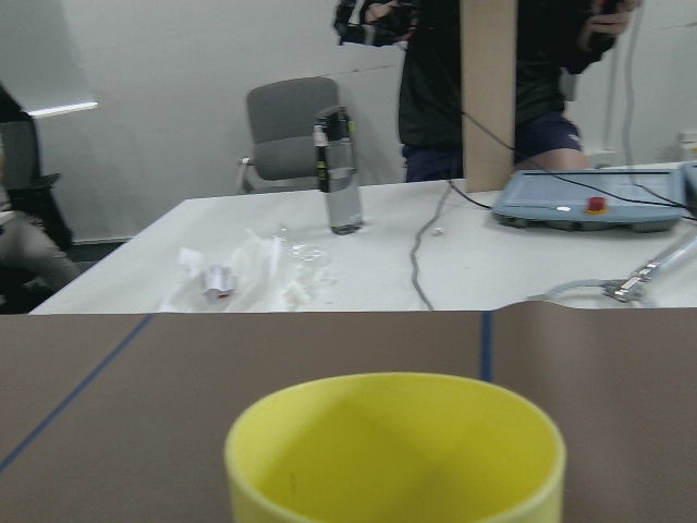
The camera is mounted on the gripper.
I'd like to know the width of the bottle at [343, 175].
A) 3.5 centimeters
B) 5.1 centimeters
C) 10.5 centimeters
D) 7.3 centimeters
D
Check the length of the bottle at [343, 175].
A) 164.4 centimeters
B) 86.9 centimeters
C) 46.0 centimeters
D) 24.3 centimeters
D
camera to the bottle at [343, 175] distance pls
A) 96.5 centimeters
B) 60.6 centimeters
A
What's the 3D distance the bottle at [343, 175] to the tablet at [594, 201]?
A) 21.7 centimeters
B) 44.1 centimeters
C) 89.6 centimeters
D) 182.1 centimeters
B
